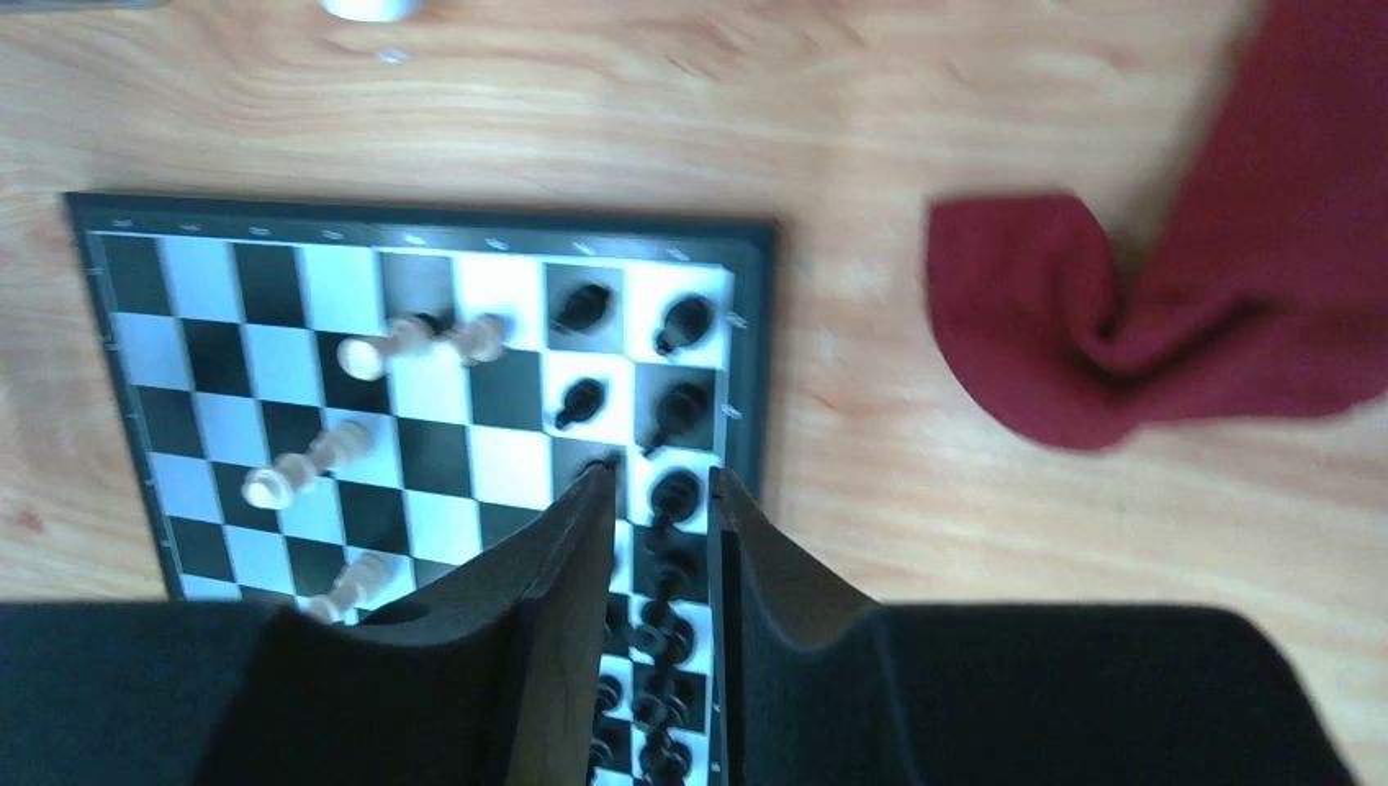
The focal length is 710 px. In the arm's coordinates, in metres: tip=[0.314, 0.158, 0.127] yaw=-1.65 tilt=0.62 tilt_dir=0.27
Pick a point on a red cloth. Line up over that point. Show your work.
Red cloth: pixel (1246, 334)
Going straight down, the gripper lands at: (734, 372)
Error right in the image ≈ 0.128 m
Error up in the image ≈ 0.027 m
Image right, in the arm's axes = (cos(yaw), sin(yaw)) = (cos(-1.65), sin(-1.65)) = (-0.079, -0.997)
Image up, in the arm's axes = (-sin(yaw), cos(yaw)) = (0.997, -0.079)
Move = error right × image right + error up × image up = 0.128 × (-0.079, -0.997) + 0.027 × (0.997, -0.079) = (0.017, -0.130) m
Target = tip + move = (0.314, 0.158) + (0.017, -0.130) = (0.331, 0.028) m
Distance to move = √(0.017² + (-0.130)²) = 0.131 m
Lined up before the move (within 0.02 m)? 0.131 ≥ 0.02, so no
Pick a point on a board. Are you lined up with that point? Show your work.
Board: pixel (238, 285)
Going straight down, the gripper lands at: (734, 372)
Error right in the image ≈ -0.193 m
Error up in the image ≈ 0.022 m
Image right, in the arm's axes = (cos(yaw), sin(yaw)) = (cos(-1.65), sin(-1.65)) = (-0.079, -0.997)
Image up, in the arm's axes = (-sin(yaw), cos(yaw)) = (0.997, -0.079)
Move = error right × image right + error up × image up = -0.193 × (-0.079, -0.997) + 0.022 × (0.997, -0.079) = (0.037, 0.191) m
Target = tip + move = (0.314, 0.158) + (0.037, 0.191) = (0.351, 0.349) m
Distance to move = √(0.037² + 0.191²) = 0.195 m
Lined up (within 0.02 m)? 0.195 ≥ 0.02, so no
